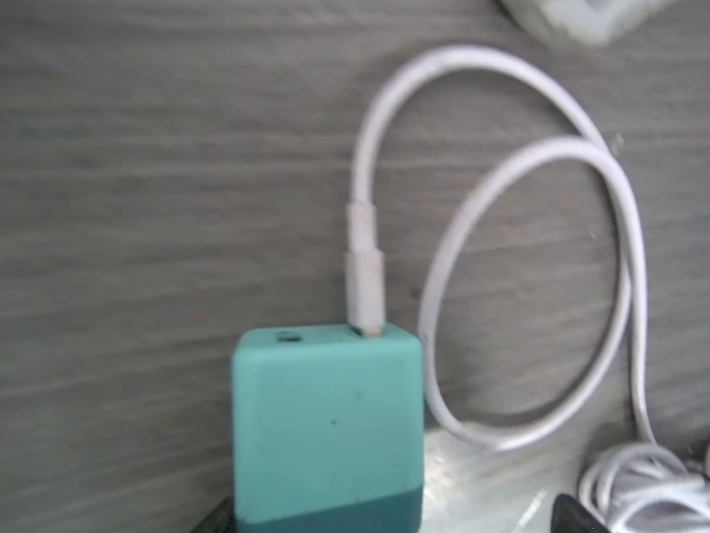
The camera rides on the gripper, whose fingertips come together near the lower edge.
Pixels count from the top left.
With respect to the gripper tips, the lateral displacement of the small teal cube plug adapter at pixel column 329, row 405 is 0.5 inches left.
